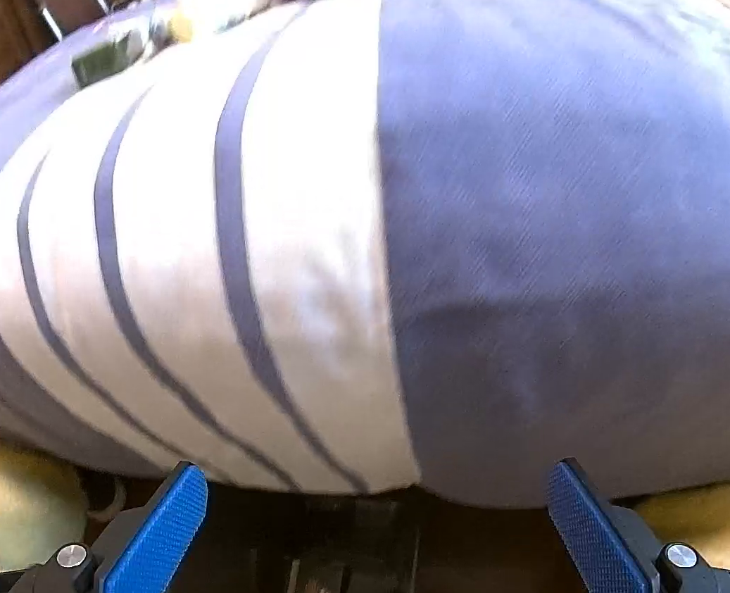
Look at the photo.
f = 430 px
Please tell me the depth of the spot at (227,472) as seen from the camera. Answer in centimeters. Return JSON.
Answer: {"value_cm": 27.2}
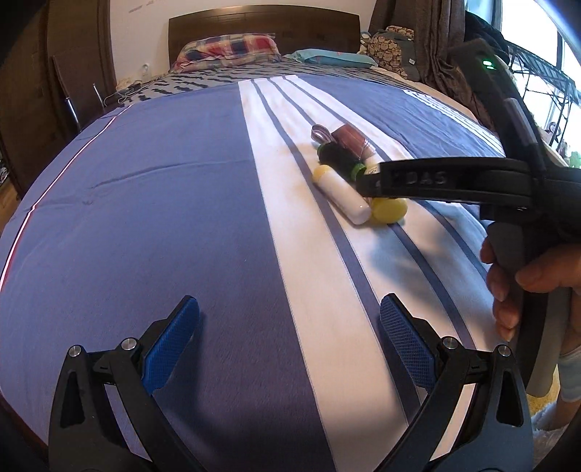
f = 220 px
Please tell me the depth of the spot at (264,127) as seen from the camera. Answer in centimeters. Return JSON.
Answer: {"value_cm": 29.9}
